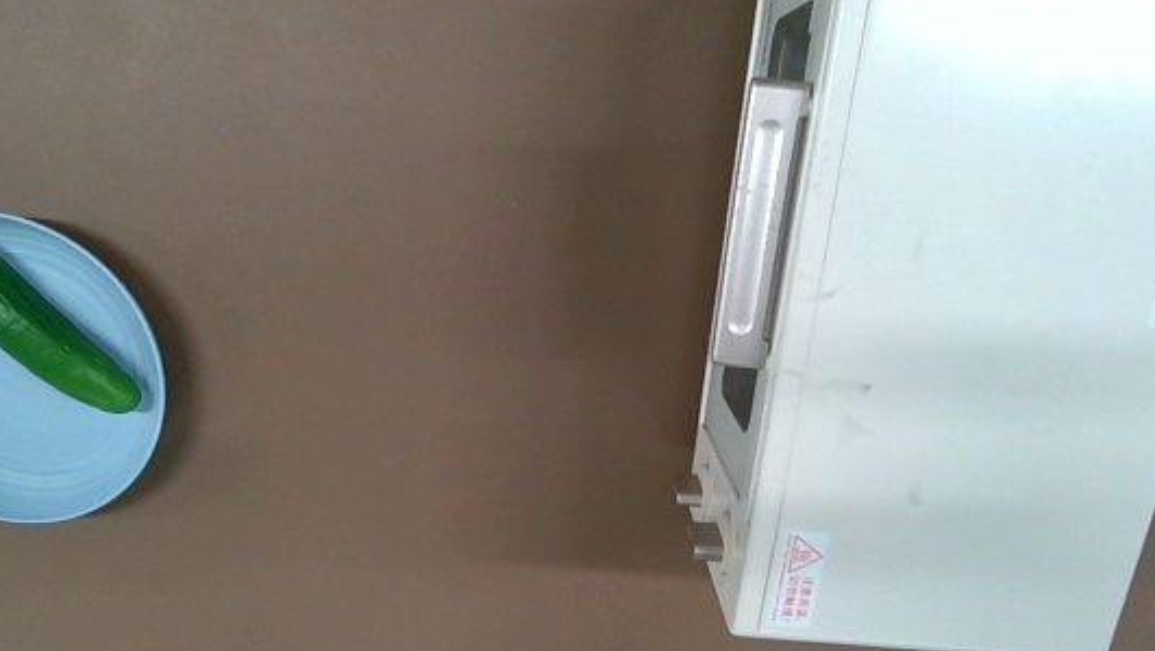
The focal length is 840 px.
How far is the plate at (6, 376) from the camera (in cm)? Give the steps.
True span ≈ 22.4 cm
Opposite edges: (6, 214), (6, 519)
Span in the image = 519 − 214 = 305 px
Distance from the camera = focal length × true span / span in the image = 840 × 22.4 / 305 = 61.7 cm
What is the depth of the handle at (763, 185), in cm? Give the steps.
True span ≈ 13.3 cm
Opposite edges: (733, 366), (781, 81)
Span in the image = √((781 − 733)² + (366 − 81)²) = 289 px
Distance from the camera = focal length × true span / span in the image = 840 × 13.3 / 289 = 38.7 cm
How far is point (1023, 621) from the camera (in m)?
0.435
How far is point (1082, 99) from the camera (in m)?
0.356
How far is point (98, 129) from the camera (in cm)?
55.6
